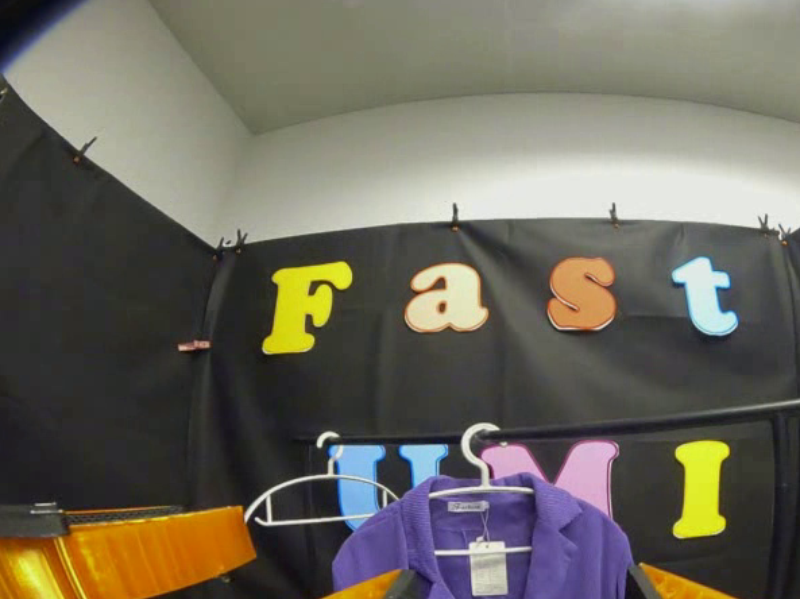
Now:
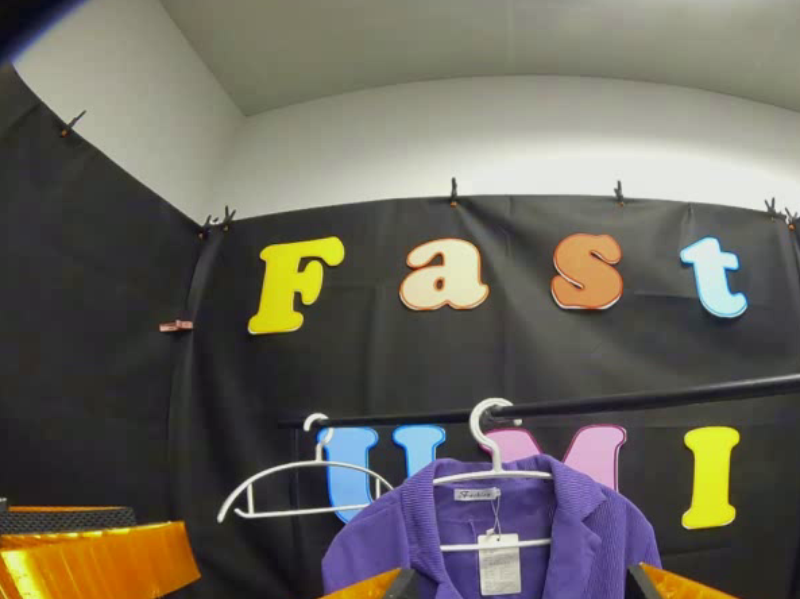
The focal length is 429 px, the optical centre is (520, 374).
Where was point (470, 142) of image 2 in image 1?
[472, 162]
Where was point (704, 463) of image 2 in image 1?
[695, 475]
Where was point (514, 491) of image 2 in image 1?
[501, 504]
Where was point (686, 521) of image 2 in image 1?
[676, 530]
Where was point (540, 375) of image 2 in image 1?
[537, 394]
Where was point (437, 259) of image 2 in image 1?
[440, 283]
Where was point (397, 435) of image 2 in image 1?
[403, 451]
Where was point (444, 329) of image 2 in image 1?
[446, 351]
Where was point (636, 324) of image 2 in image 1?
[629, 344]
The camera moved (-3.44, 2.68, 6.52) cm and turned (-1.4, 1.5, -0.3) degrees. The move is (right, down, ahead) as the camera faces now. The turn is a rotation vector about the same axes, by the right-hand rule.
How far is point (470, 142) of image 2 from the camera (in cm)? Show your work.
Same point in image 1: (472, 162)
Lens distortion: too large to triangulate
Estimated depth ≈ 159.0 cm
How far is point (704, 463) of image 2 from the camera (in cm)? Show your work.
Same point in image 1: (695, 475)
Lens distortion: too large to triangulate
Estimated depth ≈ 96.8 cm
